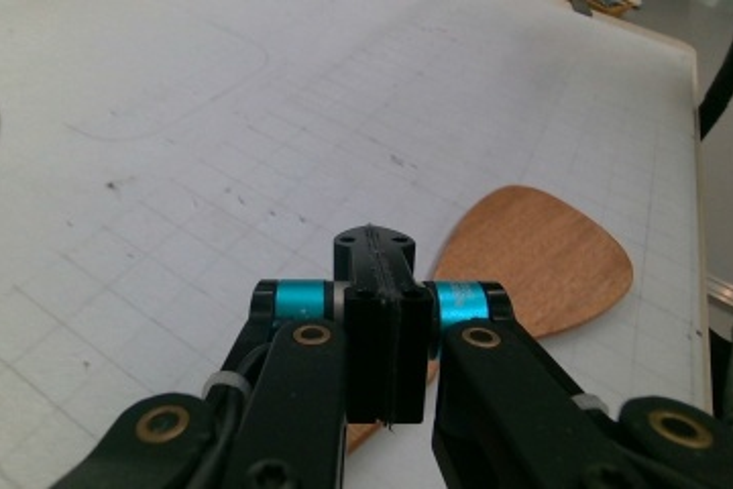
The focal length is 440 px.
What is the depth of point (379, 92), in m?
0.294
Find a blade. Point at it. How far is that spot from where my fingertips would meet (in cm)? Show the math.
Where the fingertips would meet: pixel (365, 273), depth ≈ 11.4 cm
Blade: pixel (538, 261), depth ≈ 20.4 cm
Ahead = object depth − fingertip depth = 20.4 − 11.4 = 9.0 cm
Right of the fingertips ≈ 8.8 cm
Down from the fingertips ≈ 0.1 cm
Total distance = √(ahead² + right² + down²) = √(9.0² + 8.8² + 0.1²) = 12.6 cm
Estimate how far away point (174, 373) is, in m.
0.151
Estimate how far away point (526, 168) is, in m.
0.263
